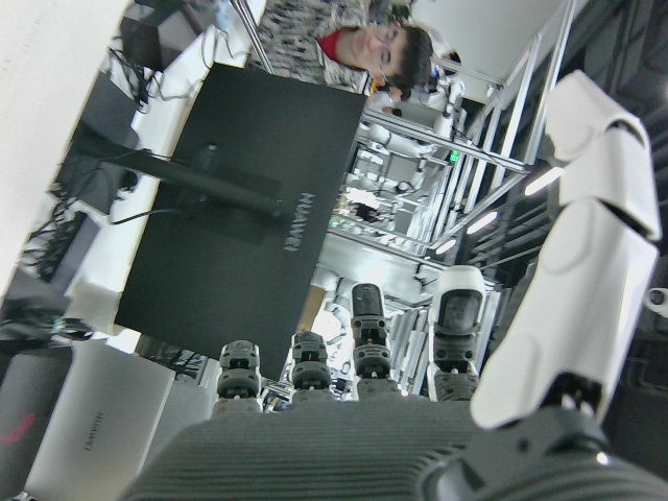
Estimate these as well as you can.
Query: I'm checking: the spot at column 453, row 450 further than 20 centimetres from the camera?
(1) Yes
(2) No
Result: (2) No
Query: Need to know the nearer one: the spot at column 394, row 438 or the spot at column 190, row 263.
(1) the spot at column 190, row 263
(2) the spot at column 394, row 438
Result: (2) the spot at column 394, row 438
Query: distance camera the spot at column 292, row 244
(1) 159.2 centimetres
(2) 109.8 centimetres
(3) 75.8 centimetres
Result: (3) 75.8 centimetres
